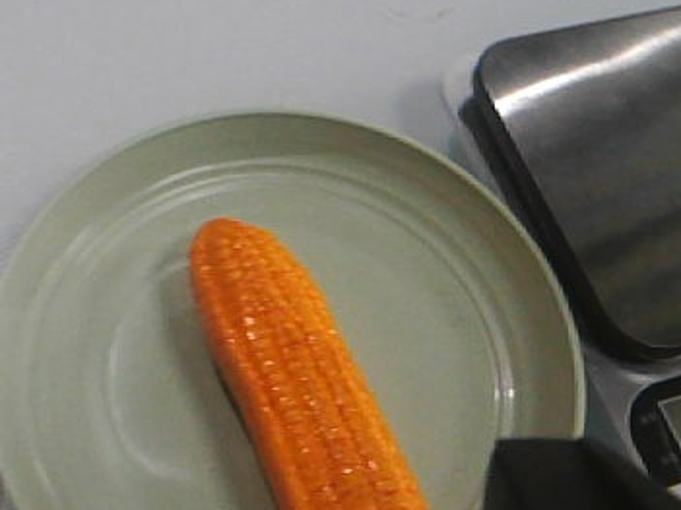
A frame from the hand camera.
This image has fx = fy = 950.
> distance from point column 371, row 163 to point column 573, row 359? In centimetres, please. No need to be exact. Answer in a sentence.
The segment joining point column 371, row 163 and point column 573, row 359 has a length of 11 cm.
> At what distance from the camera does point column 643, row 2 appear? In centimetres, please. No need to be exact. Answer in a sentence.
From where the picture was taken, point column 643, row 2 is about 47 cm away.
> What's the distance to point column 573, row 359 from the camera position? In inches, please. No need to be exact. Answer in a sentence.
From where the picture was taken, point column 573, row 359 is about 13 in away.
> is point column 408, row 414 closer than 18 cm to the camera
no
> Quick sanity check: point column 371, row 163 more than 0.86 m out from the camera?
no
